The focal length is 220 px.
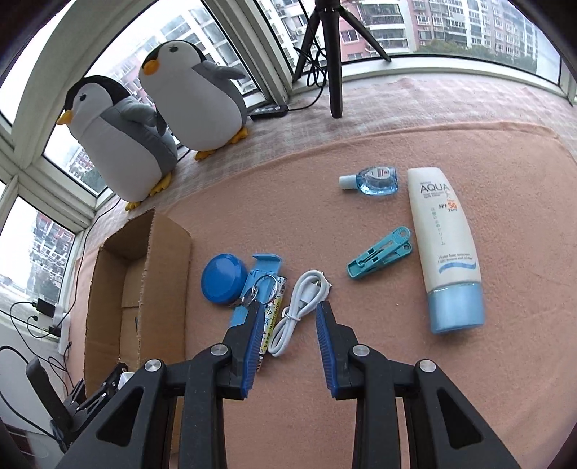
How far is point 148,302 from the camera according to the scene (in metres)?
0.17

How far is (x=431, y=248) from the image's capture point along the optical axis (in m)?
0.14

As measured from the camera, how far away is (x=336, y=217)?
20.0cm

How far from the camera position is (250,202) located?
0.25 metres

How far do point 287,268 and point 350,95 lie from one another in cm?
29.2

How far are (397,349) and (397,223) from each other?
0.10 metres

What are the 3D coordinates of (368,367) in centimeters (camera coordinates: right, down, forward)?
(2.8, 4.1, 6.7)

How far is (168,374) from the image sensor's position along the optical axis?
0.07 metres

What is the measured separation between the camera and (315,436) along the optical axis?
128 millimetres

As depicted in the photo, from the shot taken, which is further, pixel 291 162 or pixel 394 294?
pixel 291 162

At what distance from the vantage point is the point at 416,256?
15.9 centimetres

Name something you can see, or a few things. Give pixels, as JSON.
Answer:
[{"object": "white cable", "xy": [299, 307]}]

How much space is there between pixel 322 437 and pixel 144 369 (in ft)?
0.47

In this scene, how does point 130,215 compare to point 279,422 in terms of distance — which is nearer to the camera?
point 279,422

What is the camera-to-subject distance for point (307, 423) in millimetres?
136

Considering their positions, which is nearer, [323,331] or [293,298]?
[323,331]

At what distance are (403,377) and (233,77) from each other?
0.36m

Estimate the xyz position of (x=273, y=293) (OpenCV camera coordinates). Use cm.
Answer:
(-1.3, 3.4, 17.5)
